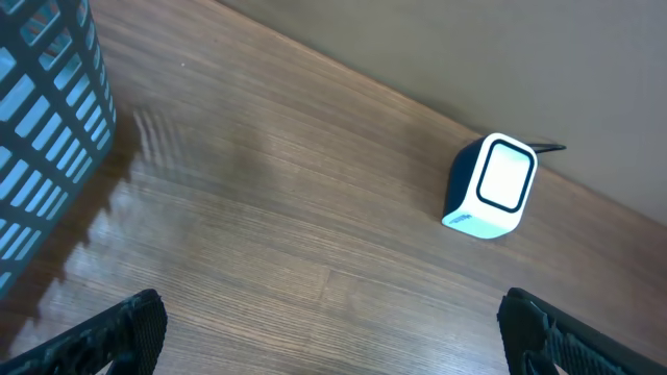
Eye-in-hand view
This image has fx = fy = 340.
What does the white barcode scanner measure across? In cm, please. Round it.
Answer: 10 cm.
